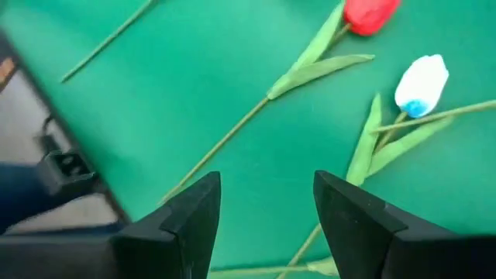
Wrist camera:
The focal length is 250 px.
> Does the white tulip at (420,84) need to move down or up in the image so that it reaches the red tulip at (370,14)?
up
> To narrow the gripper's gap from the red tulip at (370,14), is a move to the left or to the right needed?
right
> If I nudge the gripper to the left, will it move toward the white tulip at (420,84)?
No.
